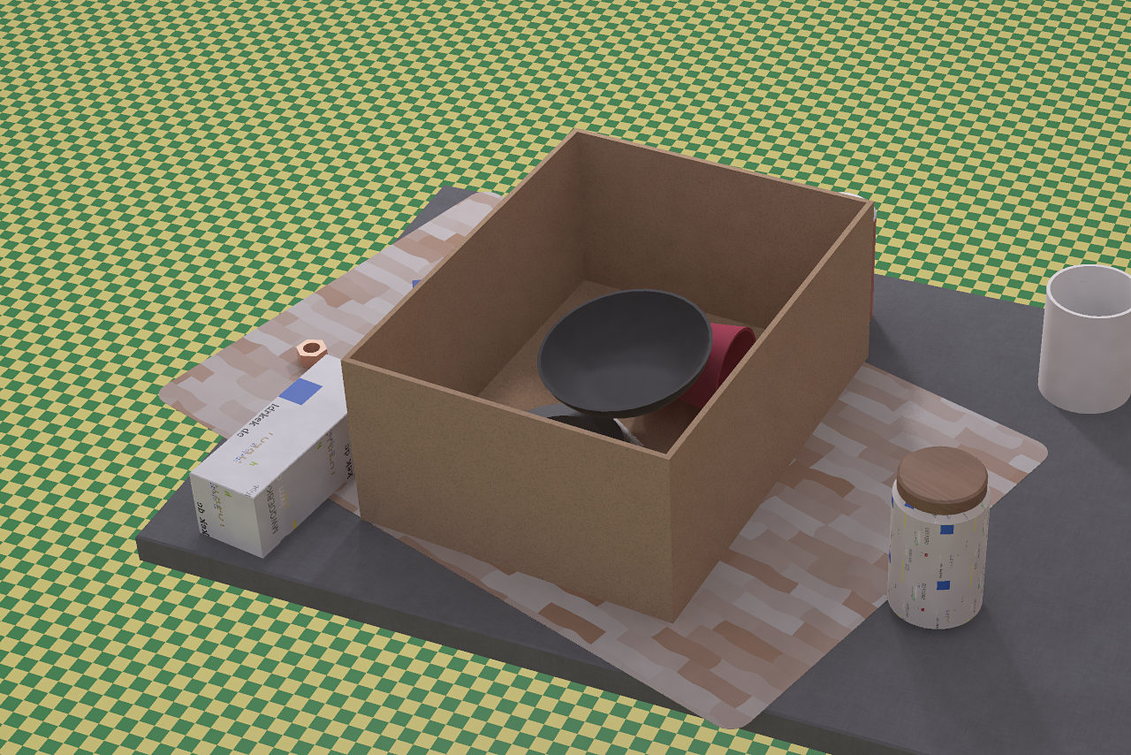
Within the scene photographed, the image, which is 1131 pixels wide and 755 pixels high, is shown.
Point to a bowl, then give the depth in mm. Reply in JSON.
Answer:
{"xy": [626, 353], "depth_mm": 2122}

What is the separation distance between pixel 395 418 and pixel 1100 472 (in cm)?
61.0

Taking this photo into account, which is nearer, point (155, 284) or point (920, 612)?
point (920, 612)

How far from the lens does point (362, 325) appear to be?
2.29 m

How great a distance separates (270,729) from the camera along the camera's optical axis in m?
2.79

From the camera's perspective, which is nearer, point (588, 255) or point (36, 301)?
point (588, 255)

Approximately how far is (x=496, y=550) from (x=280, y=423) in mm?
225

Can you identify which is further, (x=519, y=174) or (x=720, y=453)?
(x=519, y=174)

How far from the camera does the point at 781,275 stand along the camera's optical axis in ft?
7.21

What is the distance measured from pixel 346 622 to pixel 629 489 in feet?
3.71

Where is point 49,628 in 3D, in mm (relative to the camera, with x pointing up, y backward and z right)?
(-309, -2952, -635)

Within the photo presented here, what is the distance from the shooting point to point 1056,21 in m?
4.05

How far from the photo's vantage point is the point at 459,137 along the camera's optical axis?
3837 millimetres

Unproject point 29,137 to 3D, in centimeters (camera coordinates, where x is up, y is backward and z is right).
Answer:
(39.0, -389.9, -87.2)

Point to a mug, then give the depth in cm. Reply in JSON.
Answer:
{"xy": [1087, 339], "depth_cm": 208.0}

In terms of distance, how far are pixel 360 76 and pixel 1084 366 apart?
212.9 centimetres

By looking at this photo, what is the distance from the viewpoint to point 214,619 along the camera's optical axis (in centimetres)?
295.1

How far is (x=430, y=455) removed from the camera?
1.97m

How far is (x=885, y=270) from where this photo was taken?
137.17 inches
